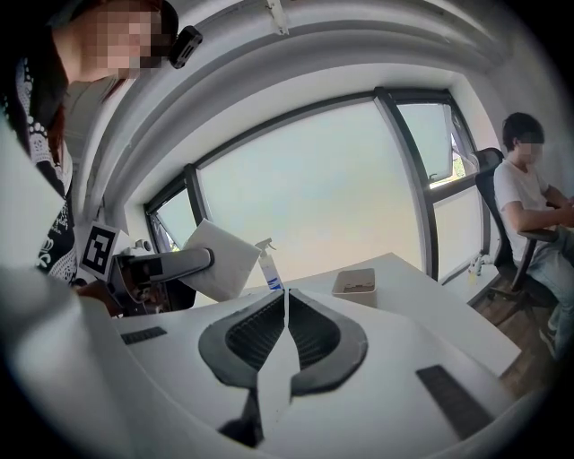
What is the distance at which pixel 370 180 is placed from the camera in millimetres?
822

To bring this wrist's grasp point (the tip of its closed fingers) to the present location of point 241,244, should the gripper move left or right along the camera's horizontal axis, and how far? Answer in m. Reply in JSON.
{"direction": "left", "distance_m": 0.056}

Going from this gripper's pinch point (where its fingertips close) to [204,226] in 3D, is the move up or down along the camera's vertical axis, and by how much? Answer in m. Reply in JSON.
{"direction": "up", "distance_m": 0.054}

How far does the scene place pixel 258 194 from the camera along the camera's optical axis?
97.6cm

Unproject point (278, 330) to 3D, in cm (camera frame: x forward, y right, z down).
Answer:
(9.6, -0.8, 8.6)

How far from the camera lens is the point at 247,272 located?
0.170m

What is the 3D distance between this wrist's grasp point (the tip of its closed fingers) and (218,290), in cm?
9.8

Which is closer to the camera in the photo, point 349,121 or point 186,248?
point 186,248

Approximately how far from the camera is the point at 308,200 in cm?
91.7

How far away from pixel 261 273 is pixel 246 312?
105.3 centimetres

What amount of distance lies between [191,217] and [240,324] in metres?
1.422

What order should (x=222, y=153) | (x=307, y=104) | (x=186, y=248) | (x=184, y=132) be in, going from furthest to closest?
(x=222, y=153)
(x=307, y=104)
(x=184, y=132)
(x=186, y=248)

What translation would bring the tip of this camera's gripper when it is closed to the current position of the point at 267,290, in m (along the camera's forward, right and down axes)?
(0.510, -0.093, 0.251)

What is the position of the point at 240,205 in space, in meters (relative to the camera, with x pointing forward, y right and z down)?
(1.012, -0.369, -0.165)

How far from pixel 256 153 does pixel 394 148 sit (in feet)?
3.363

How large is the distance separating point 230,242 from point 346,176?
0.905 metres

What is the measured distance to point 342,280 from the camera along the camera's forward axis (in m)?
0.429

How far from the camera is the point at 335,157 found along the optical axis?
849 mm

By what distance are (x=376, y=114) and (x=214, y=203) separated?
1472 millimetres

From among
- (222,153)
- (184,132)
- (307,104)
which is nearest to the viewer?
(184,132)

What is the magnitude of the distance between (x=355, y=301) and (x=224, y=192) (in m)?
1.106

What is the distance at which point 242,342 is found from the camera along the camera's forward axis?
2.38 inches

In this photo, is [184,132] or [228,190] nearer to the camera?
[184,132]

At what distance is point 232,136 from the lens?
2.893 ft

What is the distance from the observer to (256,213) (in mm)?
996

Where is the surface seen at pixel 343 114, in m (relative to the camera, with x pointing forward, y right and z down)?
(0.791, 0.409, -0.833)

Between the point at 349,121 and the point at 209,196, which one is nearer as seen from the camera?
the point at 349,121
